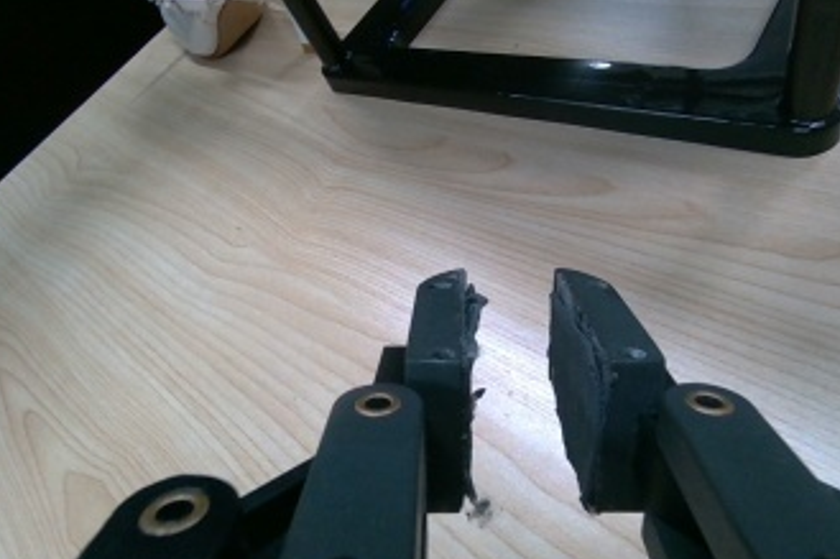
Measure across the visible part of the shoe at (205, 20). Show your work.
True span ≈ 6.7 cm
Edges: (164, 20), (259, 20)
Span in pixels = 259 - 164 = 95 px
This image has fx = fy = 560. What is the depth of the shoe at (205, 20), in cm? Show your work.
Distance = focal length * true span / span in pixels = 560 * 6.7 / 95 = 39.5 cm
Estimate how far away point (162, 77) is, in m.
0.439
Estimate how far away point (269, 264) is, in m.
0.273
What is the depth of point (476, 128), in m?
0.269
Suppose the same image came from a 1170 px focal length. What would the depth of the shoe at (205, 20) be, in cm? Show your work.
Distance = focal length * true span / span in pixels = 1170 * 6.7 / 95 = 82.5 cm
